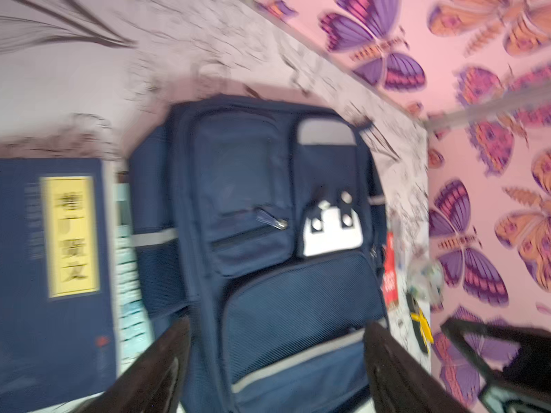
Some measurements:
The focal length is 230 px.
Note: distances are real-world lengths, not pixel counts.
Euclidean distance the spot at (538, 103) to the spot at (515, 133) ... 7 centimetres
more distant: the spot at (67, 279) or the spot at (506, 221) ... the spot at (506, 221)
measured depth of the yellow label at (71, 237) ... 19 centimetres
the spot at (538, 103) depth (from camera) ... 56 centimetres
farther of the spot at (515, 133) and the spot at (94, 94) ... the spot at (515, 133)
